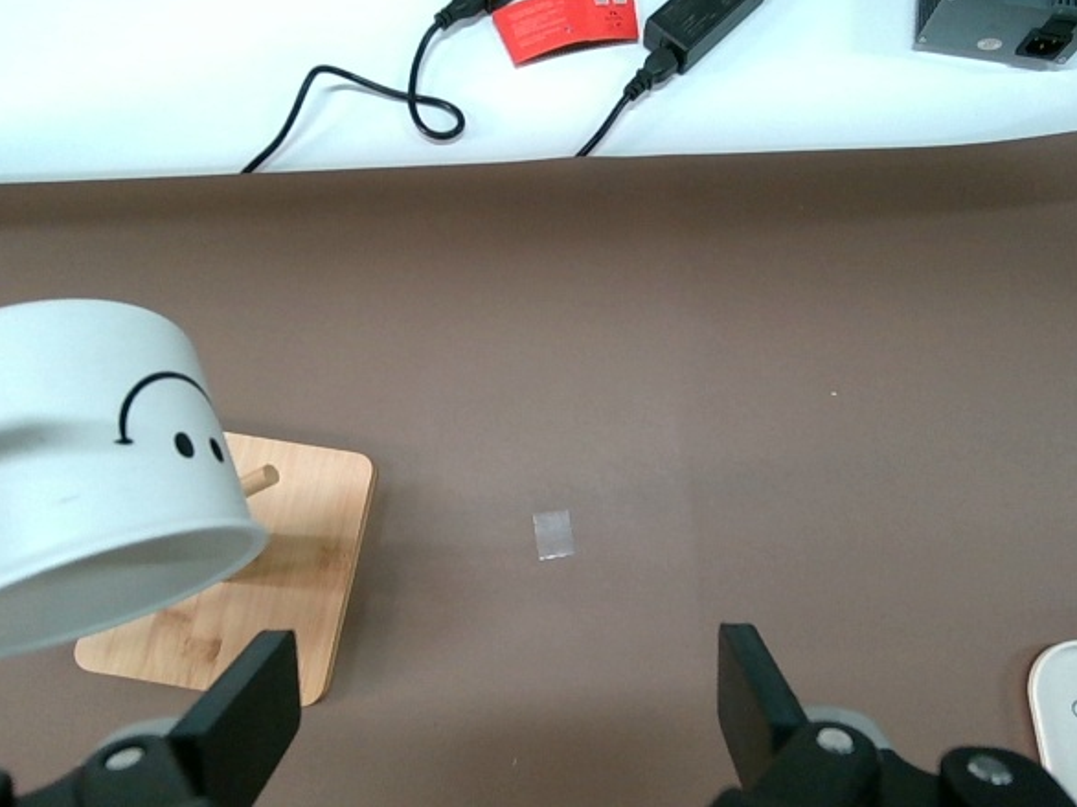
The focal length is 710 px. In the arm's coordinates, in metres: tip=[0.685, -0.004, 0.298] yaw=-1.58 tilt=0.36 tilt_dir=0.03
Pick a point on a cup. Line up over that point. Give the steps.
Cup: at (74, 460)
Spot straight below the gripper: (552, 598)
Gap right in the picture ≈ -0.127 m
Gap up in the picture ≈ 0.049 m
Picture right, in the arm's axes = (cos(yaw), sin(yaw)) = (cos(-1.58), sin(-1.58)) = (-0.009, -1.000)
Picture up, in the arm's axes = (-sin(yaw), cos(yaw)) = (1.000, -0.009)
Move = gap right × picture right + gap up × picture up = -0.127 × (-0.009, -1.000) + 0.049 × (1.000, -0.009) = (0.050, 0.127) m
Goal = tip + move = (0.685, -0.004) + (0.050, 0.127) = (0.735, 0.123) m
Length of the move = √(0.050² + 0.127²) = 0.136 m
Lined up before moving (within 0.02 m)? 0.136 ≥ 0.02, so no
